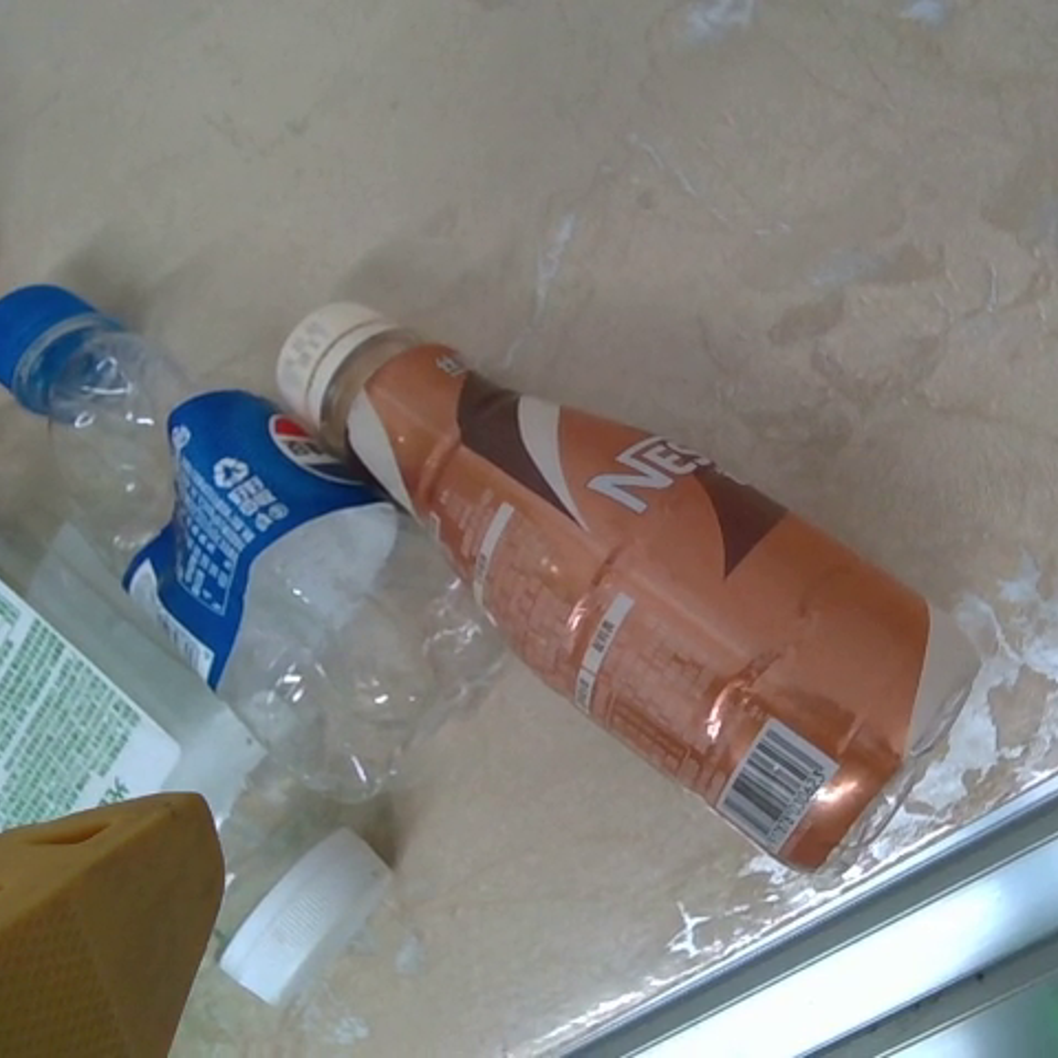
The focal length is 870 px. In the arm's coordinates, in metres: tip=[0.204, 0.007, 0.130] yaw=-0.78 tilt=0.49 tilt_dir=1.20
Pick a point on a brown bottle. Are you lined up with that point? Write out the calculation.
Brown bottle: at (649, 640)
Where the gripper would land: (720, 712)
Gap right in the picture: about -0.013 m
Gap up in the picture: about 0.012 m
Picture right, in the arm's axes = (cos(yaw), sin(yaw)) = (cos(-0.78), sin(-0.78)) = (0.711, -0.703)
Picture up, in the arm's axes = (-sin(yaw), cos(yaw)) = (0.703, 0.711)
Move = gap right * picture right + gap up * picture up = -0.013 * (0.711, -0.703) + 0.012 * (0.703, 0.711) = (-0.001, 0.018) m
New position = tip + move = (0.204, 0.007) + (-0.001, 0.018) = (0.203, 0.025) m
Length of the move = sqrt((-0.001)^2 + 0.018^2) = 0.018 m
Lined up (within 0.02 m)? 0.018 < 0.02, so yes
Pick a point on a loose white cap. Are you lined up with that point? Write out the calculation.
Loose white cap: at (296, 915)
Where the gripper would land: (720, 712)
Gap right in the picture: about -0.101 m
Gap up in the picture: about -0.058 m
Picture right, in the arm's axes = (cos(yaw), sin(yaw)) = (cos(-0.78), sin(-0.78)) = (0.711, -0.703)
Picture up, in the arm's axes = (-sin(yaw), cos(yaw)) = (0.703, 0.711)
Move = gap right * picture right + gap up * picture up = -0.101 * (0.711, -0.703) + (-0.058) * (0.703, 0.711) = (-0.113, 0.030) m
New position = tip + move = (0.204, 0.007) + (-0.113, 0.030) = (0.091, 0.037) m
Length of the move = sqrt((-0.113)^2 + 0.030^2) = 0.117 m
Lined up (within 0.02 m)? 0.117 >= 0.02, so no
